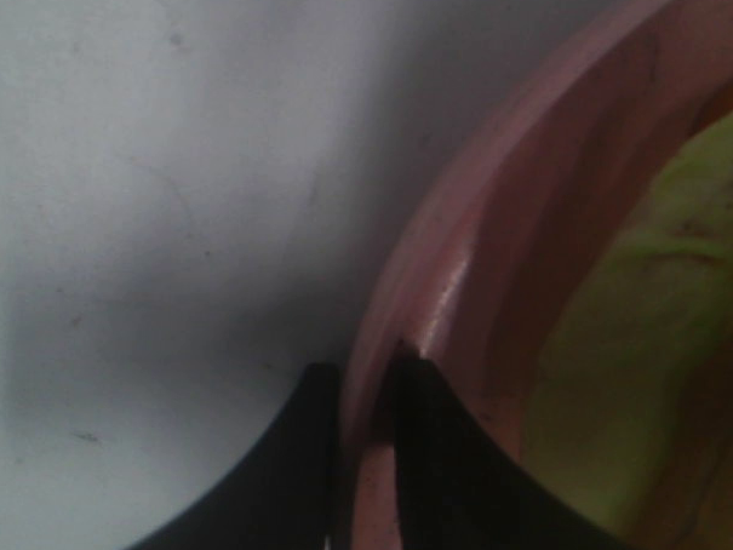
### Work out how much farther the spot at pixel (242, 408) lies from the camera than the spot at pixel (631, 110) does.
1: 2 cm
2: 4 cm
1

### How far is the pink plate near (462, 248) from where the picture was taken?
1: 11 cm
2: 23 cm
1

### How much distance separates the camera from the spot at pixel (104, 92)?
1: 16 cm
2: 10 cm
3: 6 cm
2

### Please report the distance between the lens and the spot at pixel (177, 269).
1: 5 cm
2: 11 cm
2

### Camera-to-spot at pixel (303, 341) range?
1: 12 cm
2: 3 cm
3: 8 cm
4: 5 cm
1

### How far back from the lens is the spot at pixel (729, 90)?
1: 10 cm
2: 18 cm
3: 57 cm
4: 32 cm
1

